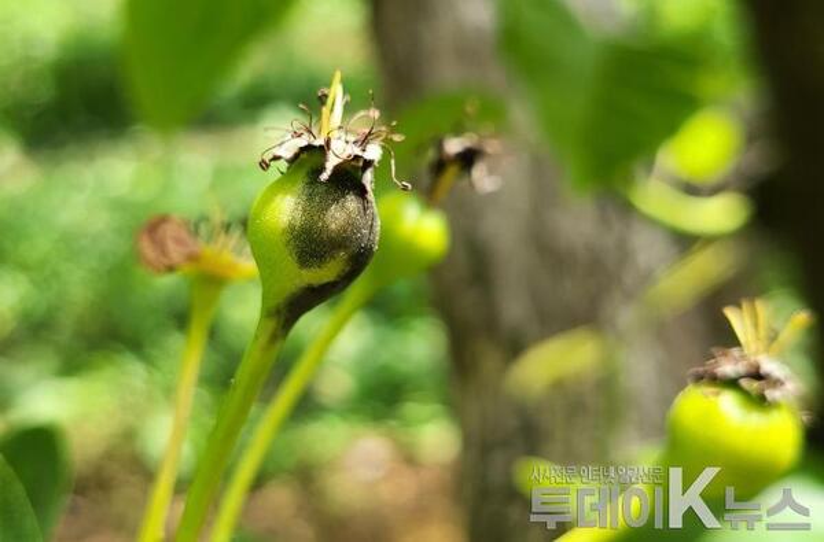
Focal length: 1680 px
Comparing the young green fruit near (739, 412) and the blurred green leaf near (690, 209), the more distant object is the blurred green leaf.
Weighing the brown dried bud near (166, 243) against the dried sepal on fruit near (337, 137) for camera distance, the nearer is the dried sepal on fruit.
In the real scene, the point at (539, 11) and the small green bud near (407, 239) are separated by 113 mm, point to point.
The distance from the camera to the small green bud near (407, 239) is 172 mm.
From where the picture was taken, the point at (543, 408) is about 397 mm away.
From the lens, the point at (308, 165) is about 139 mm away.
